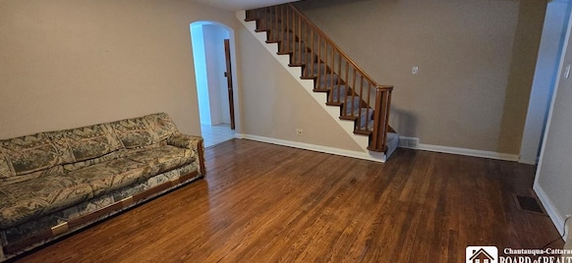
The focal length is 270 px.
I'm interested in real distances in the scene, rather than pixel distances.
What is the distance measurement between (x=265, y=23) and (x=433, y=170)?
3.45m

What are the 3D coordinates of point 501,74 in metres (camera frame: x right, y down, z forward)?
(2.86, -0.76, 3.69)

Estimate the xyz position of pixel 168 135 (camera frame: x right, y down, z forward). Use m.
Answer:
(-1.47, 0.06, 3.31)

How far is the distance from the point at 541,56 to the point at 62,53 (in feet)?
17.5

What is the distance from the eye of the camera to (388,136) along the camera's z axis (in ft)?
13.8

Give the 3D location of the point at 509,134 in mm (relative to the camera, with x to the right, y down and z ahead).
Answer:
(3039, 48, 3779)

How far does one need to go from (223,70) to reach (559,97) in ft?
17.8

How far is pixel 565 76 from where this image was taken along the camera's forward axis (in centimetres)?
247

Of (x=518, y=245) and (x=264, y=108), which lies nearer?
(x=518, y=245)

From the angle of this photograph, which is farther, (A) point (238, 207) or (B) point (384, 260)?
(A) point (238, 207)

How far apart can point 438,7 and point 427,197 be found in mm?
2735

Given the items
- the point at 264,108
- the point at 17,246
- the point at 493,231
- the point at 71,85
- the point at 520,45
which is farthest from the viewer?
the point at 264,108

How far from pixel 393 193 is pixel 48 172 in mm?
3296

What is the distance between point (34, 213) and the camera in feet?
6.07

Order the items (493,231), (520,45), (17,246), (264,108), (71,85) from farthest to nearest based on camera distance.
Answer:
(264,108)
(520,45)
(71,85)
(493,231)
(17,246)

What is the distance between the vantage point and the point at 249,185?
3040mm

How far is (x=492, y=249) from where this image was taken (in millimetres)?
1984

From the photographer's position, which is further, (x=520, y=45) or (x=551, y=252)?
(x=520, y=45)

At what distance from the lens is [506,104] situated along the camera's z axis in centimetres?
374

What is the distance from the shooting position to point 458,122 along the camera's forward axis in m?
4.03

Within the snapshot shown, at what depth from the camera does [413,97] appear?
4.25 metres

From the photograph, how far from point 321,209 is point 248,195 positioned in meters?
0.78

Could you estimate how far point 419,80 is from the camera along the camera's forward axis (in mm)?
4154
